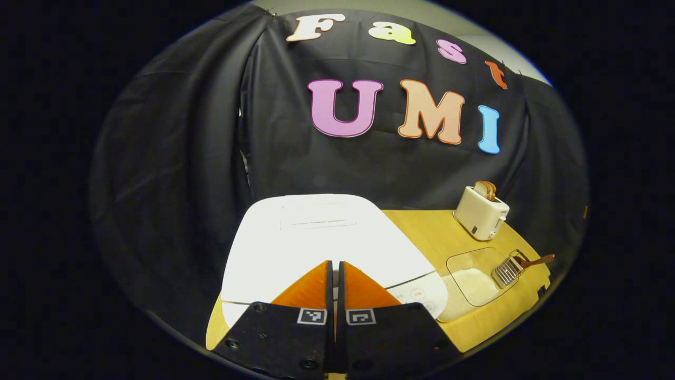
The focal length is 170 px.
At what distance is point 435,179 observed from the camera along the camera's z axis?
68.9cm

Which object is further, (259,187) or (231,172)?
(259,187)

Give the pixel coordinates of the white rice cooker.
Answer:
(321, 237)

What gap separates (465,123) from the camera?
1.749 ft

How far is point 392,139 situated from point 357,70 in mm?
350

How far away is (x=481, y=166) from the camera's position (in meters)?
0.586

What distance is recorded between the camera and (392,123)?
582 millimetres

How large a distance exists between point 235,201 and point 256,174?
0.509 ft

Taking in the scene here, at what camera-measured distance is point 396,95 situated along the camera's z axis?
0.521 metres

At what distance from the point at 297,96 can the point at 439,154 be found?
2.153ft

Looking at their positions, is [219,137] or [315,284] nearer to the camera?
[315,284]

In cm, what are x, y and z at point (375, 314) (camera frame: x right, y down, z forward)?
(1.9, 6.9, 6.2)

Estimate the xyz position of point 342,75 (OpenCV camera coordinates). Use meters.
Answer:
(0.018, -0.526, 0.508)

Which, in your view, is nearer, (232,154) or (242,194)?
(232,154)

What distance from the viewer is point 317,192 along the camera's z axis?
715 millimetres

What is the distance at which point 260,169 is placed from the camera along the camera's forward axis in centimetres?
63.3

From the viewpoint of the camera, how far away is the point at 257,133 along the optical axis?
0.570 m

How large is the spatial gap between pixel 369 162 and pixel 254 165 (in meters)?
0.473
